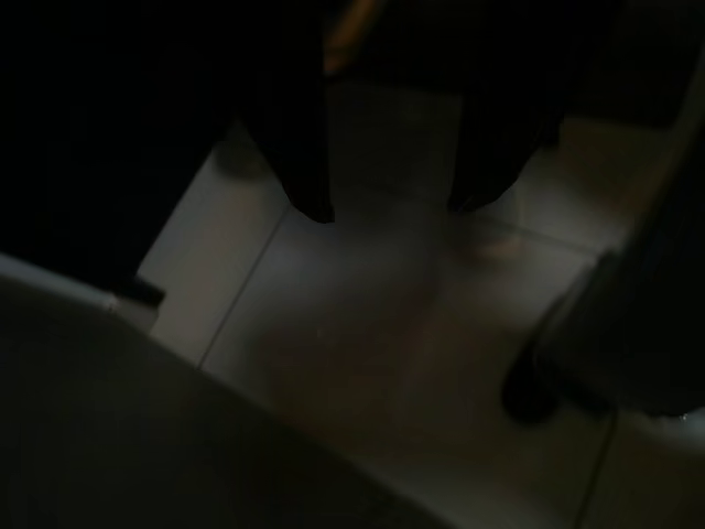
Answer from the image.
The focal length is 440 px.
Operator: Distance of the spot at (204, 326) from the lens, in centimetres?
Robot: 70.4 centimetres
Operator: Is the camera more than 41 centimetres away from the spot at (180, 206)? Return a boolean.
Robot: True
Operator: Give me the range from the camera to the spot at (52, 282). (Unit: centimetres)
Robot: 60.8 centimetres
Operator: Less than 40 centimetres from the camera: is that where the spot at (544, 421) is? Return a boolean.
Robot: False
Operator: Tell me the distance from the camera to the spot at (549, 262). (Unit: centimetres)
Robot: 55.2 centimetres
